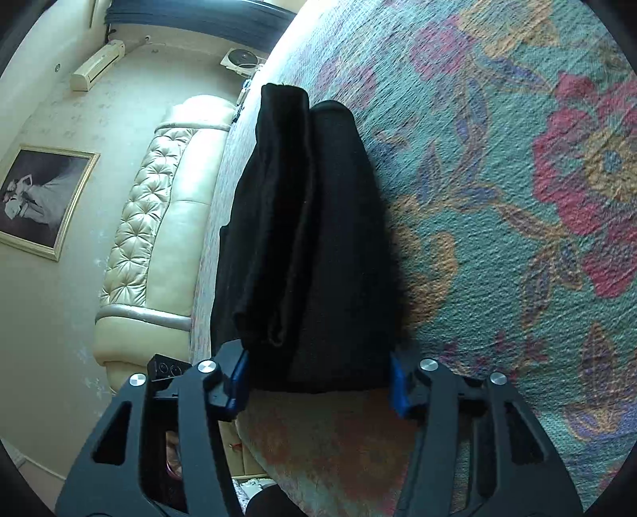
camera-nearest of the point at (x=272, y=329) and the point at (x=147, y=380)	The point at (x=147, y=380).
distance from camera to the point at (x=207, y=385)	72 mm.
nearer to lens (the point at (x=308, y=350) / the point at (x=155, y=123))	The point at (x=308, y=350).
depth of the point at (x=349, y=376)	95 mm.
